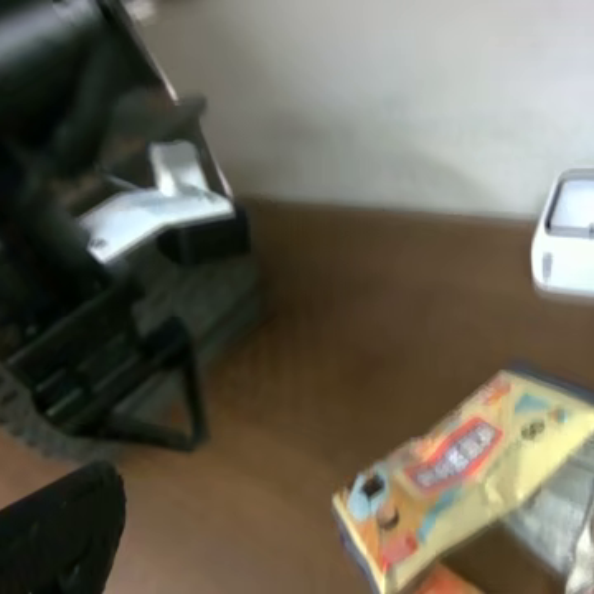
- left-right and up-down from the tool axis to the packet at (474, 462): right: 0.07 meters, then down: 0.22 meters
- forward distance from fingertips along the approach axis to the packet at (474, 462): 0.26 meters
